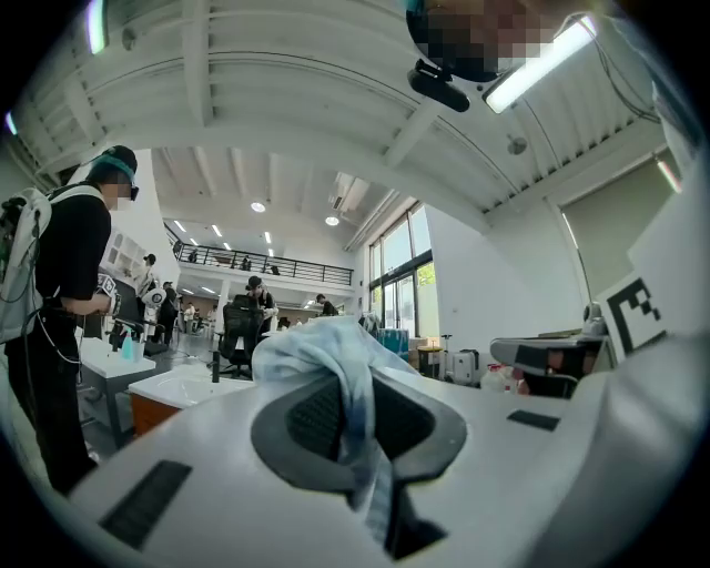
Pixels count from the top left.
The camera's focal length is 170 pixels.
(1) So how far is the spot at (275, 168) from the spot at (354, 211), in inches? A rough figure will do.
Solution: 130 inches
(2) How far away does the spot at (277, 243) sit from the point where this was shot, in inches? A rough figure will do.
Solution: 256 inches
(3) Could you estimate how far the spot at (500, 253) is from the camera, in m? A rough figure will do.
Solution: 2.10 metres
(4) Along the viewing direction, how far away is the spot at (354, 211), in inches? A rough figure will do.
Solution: 250 inches
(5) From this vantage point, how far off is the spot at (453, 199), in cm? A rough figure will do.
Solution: 194 centimetres
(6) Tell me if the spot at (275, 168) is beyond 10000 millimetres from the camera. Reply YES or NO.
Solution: NO
